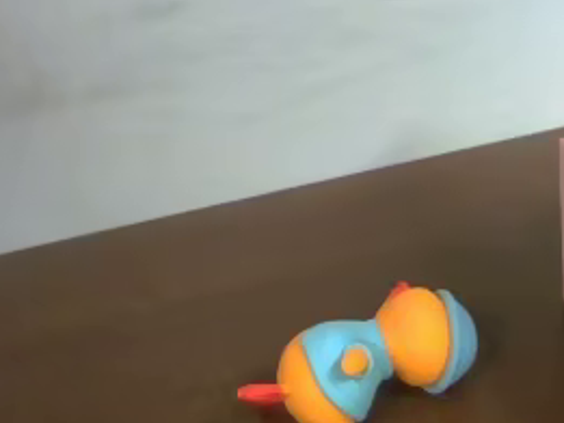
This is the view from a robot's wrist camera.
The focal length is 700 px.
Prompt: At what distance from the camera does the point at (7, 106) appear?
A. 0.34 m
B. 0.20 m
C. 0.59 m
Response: C. 0.59 m

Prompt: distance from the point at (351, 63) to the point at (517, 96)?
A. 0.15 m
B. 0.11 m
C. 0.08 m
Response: A. 0.15 m

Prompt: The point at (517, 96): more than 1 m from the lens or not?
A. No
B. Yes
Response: A. No

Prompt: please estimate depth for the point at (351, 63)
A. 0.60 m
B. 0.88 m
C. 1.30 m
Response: A. 0.60 m

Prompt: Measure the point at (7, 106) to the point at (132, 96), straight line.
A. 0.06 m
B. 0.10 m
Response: B. 0.10 m

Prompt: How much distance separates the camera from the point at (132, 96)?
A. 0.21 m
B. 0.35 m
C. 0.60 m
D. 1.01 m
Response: C. 0.60 m

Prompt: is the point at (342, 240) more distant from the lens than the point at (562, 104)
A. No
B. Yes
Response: A. No

